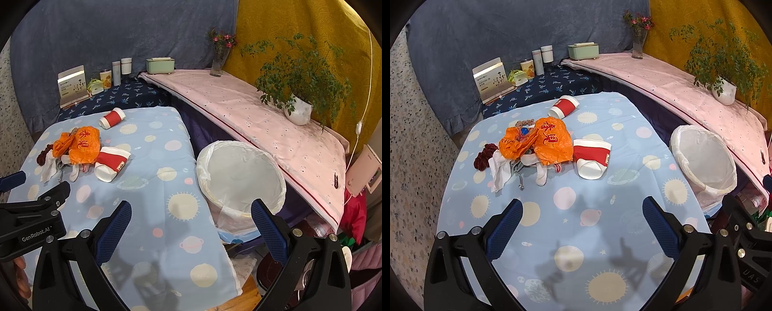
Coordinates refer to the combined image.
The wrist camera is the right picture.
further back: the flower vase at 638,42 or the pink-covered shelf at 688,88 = flower vase
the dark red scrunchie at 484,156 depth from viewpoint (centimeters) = 35.8
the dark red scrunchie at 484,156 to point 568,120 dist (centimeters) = 27.8
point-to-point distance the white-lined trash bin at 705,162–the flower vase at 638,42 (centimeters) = 103.6
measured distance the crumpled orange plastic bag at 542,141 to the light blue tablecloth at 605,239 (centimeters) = 23.1
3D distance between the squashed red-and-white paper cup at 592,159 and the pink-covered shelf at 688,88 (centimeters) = 69.4
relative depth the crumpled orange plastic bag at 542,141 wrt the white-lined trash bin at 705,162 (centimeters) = -9.7
